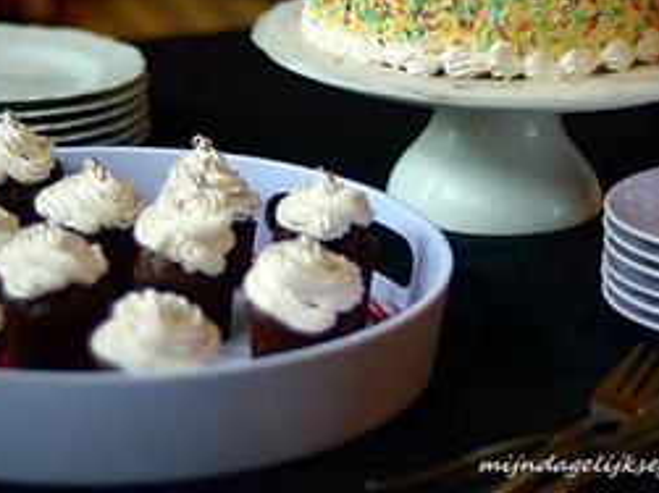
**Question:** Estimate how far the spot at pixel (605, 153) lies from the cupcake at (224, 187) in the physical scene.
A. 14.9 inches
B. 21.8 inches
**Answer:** A.

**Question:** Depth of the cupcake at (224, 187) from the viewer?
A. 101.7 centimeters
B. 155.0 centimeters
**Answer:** B.

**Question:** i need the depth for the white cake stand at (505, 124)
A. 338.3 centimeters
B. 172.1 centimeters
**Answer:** B.

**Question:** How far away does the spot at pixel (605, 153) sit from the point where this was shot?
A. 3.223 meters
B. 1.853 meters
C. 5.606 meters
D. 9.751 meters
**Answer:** B.

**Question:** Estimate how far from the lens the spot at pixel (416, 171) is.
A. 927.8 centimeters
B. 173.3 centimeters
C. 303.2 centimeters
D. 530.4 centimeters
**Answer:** B.

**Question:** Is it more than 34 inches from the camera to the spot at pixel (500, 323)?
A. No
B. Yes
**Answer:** B.

